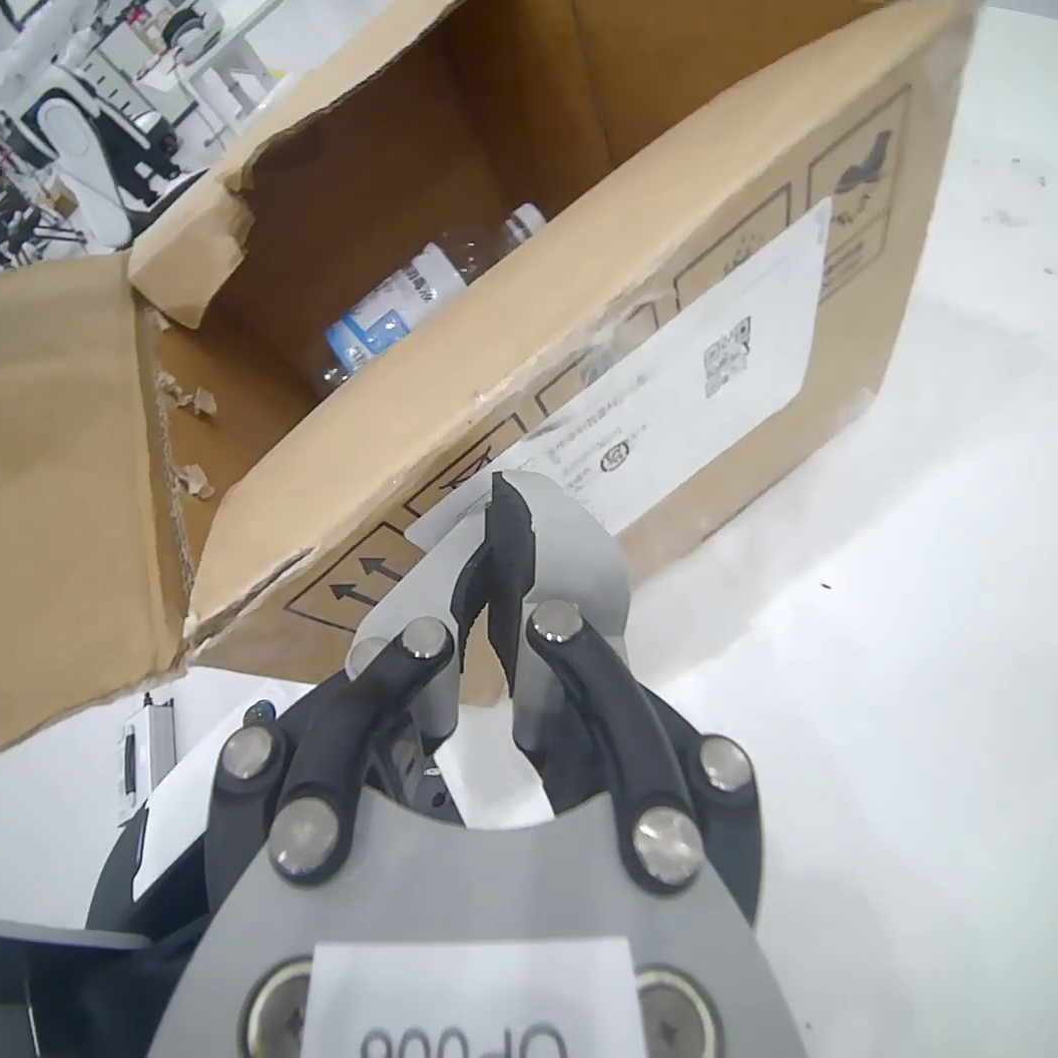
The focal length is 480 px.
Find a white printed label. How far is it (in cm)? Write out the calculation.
Pixel: (428, 285)
Opposite edges: (335, 355), (451, 262)
Size in pixels = sqrt((451 - 335)^2 + (355 - 262)^2) = 149 px
Actual size ≈ 9.1 cm
Depth = focal length * actual size / size in pixels = 480 * 9.1 / 149 = 29.3 cm
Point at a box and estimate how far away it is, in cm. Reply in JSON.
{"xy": [116, 494], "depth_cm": 15.5}
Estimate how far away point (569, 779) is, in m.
0.08
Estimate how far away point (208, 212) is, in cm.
19.1
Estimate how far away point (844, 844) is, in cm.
16.1
